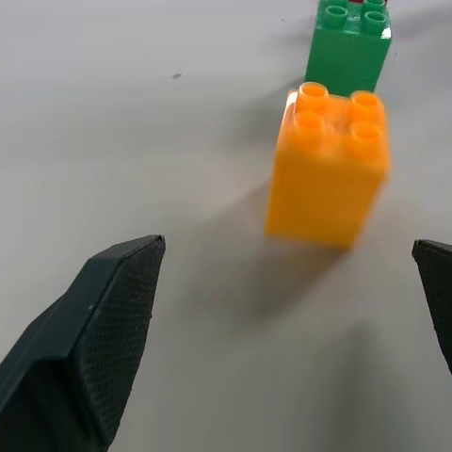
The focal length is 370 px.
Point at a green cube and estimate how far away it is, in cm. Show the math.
Pixel: (348, 44)
Edges: (311, 38), (387, 52)
Size in pixels = √((387 − 311)² + (52 − 38)²) = 77 px
Physical size ≈ 3.3 cm
Distance = focal length × physical size / size in pixels = 370 × 3.3 / 77 = 15.9 cm
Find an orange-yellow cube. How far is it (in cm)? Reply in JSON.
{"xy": [330, 175], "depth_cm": 10.4}
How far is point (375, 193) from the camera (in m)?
0.106
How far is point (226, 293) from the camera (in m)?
0.112
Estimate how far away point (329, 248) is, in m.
0.126
